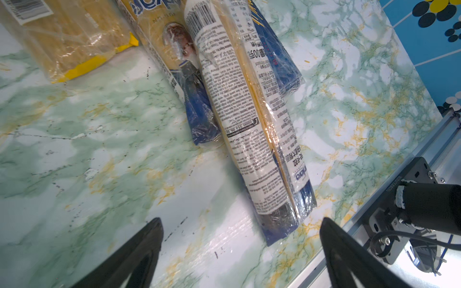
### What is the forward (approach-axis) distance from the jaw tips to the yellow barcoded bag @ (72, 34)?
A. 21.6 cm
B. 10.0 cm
B

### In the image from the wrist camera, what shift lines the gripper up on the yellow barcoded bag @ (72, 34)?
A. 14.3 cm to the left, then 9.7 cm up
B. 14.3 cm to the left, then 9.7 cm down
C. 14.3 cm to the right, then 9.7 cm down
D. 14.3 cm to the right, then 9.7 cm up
A

